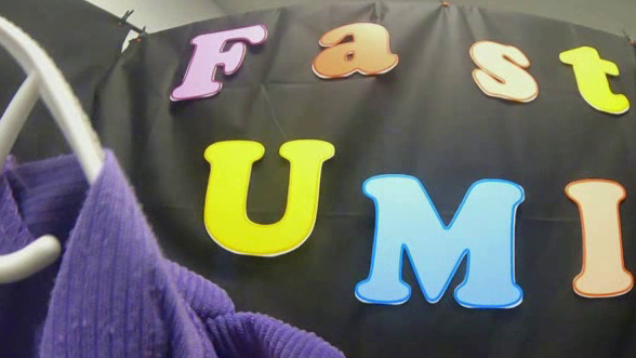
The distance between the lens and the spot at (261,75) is 96.3 cm.
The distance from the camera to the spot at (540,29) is 83.2 cm.
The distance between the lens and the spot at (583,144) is 67.7 cm.
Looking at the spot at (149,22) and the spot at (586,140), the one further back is the spot at (149,22).
